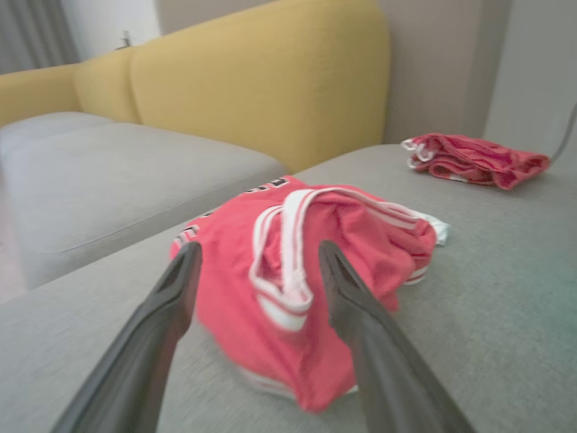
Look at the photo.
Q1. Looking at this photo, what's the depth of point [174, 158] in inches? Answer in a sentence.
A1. Point [174, 158] appears at a camera distance of 26.9 inches.

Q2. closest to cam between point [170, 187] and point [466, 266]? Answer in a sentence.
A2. When point [170, 187] and point [466, 266] are compared by distance to the camera, the closer is point [466, 266].

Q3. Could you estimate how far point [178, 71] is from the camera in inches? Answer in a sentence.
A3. Point [178, 71] sits 40.0 inches from the camera.

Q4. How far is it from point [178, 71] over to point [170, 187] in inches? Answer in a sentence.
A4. The real-world distance between point [178, 71] and point [170, 187] is approximately 26.1 inches.

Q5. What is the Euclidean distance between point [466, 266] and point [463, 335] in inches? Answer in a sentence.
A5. The actual distance between point [466, 266] and point [463, 335] is close to 3.2 inches.

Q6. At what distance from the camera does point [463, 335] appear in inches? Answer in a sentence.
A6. Along the camera's viewing axis, point [463, 335] is 8.2 inches out.

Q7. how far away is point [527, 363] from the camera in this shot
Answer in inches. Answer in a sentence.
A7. Judging by eye, point [527, 363] is 7.6 inches from the camera.

